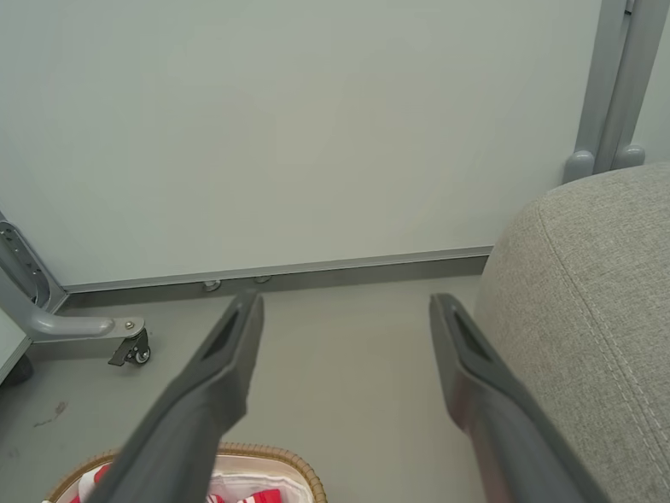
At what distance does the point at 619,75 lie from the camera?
549 mm

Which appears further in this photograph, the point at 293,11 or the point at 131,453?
the point at 293,11

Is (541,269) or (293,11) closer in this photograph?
(541,269)

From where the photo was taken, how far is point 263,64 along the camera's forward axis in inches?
21.92

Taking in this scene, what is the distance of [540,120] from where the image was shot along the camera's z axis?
584 mm

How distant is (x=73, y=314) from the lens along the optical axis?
870mm

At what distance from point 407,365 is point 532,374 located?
0.364m

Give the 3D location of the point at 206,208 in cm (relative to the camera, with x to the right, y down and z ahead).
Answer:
(-21.2, -7.0, 69.5)

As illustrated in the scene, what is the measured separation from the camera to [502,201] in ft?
2.169

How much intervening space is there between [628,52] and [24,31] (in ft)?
2.565

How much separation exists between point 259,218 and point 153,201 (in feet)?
0.586

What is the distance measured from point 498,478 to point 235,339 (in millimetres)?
57

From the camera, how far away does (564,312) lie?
279 millimetres

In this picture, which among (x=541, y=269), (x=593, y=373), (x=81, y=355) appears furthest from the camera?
(x=81, y=355)

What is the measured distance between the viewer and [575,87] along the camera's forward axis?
0.555 metres

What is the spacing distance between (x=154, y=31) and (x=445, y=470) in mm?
666

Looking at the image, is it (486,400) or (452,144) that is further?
(452,144)

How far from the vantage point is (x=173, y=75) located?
56.9 centimetres

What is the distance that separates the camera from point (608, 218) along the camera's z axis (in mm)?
309

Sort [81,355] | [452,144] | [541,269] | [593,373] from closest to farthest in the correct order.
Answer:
[593,373]
[541,269]
[452,144]
[81,355]

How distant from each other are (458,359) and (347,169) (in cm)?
57.6

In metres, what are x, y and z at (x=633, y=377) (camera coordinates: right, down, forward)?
(0.162, 0.068, 0.221)

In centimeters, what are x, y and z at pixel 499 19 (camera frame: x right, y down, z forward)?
(20.0, -28.2, 51.4)
